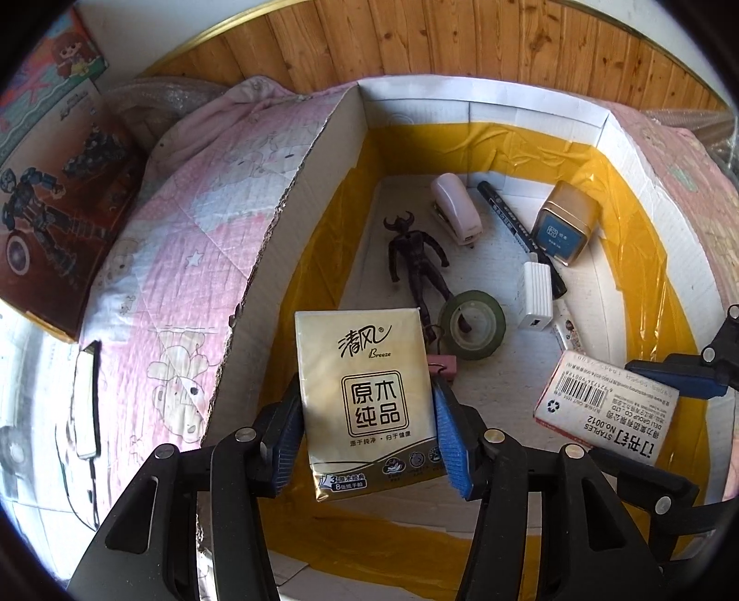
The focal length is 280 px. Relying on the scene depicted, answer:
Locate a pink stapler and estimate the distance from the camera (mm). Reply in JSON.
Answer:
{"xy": [455, 208], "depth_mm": 212}

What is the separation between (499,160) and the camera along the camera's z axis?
0.725 ft

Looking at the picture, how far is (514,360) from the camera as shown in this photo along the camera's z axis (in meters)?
0.18

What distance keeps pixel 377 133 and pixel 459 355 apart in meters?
0.20

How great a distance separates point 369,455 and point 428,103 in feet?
0.81

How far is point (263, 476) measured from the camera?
0.06 meters

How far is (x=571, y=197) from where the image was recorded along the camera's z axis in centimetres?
18.3

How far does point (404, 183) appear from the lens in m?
0.27

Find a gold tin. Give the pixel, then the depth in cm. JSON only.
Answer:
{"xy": [566, 227], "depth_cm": 17.6}

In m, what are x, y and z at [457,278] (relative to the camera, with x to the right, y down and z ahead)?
(0.074, -0.021, 0.221)

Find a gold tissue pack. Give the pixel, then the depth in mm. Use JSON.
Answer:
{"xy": [360, 352], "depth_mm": 107}

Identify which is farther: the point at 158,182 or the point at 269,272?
the point at 158,182

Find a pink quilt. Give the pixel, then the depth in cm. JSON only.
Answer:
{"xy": [194, 222], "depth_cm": 34.1}

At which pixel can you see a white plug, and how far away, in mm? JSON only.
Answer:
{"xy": [536, 291], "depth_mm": 172}

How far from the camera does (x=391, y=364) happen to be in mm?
107

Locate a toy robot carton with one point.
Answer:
(55,208)

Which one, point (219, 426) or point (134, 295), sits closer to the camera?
point (219, 426)

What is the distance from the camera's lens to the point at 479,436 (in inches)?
2.98

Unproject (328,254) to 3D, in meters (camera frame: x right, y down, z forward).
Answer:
(-0.023, -0.031, 0.170)

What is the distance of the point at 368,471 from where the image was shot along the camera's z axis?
0.297ft

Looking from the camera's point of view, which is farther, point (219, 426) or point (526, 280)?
point (526, 280)

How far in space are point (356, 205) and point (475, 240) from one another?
10.7cm

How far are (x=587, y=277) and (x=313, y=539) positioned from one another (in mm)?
285
